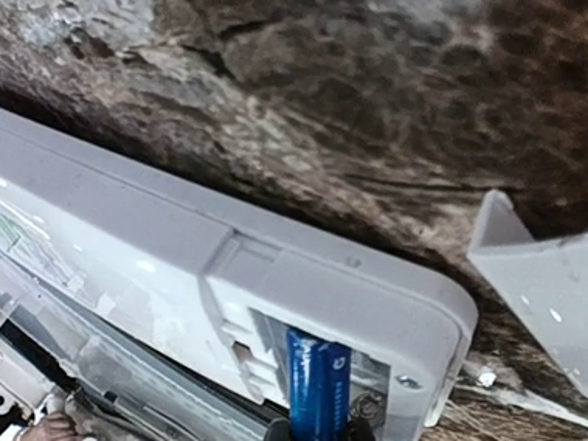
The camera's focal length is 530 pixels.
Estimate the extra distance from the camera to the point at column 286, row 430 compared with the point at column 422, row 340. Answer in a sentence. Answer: The point at column 286, row 430 is farther by 2.5 cm.
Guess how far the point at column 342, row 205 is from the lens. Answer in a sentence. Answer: The point at column 342, row 205 sits about 7.0 cm away.
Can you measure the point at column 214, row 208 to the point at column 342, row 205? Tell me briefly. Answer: 1.9 cm
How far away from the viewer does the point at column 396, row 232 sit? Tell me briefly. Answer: Maybe 6.8 cm.
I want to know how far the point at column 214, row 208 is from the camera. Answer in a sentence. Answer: It's roughly 7.7 cm from the lens.
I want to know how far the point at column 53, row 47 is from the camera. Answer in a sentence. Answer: I'd estimate 7.7 cm.
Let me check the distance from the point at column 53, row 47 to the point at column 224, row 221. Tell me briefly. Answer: Best guess: 4.0 cm.
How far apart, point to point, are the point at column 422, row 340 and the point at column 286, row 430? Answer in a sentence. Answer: I'd say 3.7 cm.
